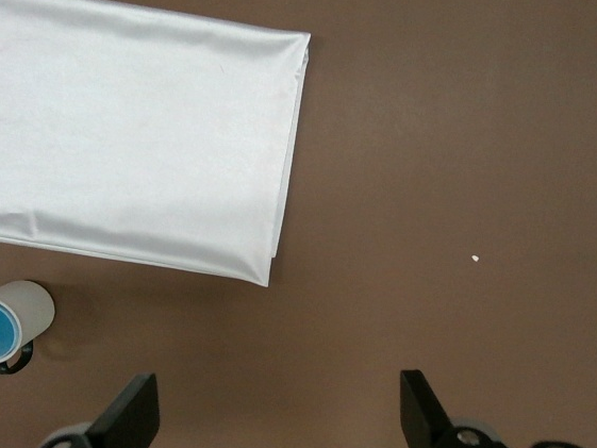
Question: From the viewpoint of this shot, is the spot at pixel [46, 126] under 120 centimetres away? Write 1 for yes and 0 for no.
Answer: 1

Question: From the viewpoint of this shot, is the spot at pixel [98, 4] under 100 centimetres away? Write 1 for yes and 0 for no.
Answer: 1

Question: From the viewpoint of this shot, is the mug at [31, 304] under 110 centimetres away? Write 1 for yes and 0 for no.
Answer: 1

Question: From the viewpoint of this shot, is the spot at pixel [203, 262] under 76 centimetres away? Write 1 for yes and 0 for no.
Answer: 1

